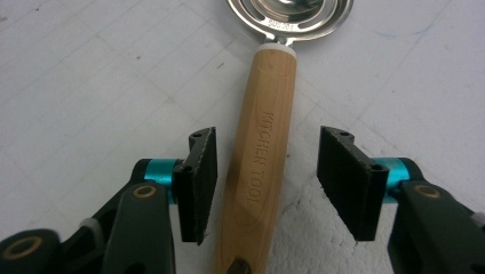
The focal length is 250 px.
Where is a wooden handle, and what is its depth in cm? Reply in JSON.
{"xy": [256, 166], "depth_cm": 10.1}
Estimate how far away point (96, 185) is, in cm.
11.3
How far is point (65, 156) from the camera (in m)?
0.117
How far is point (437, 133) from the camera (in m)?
0.125
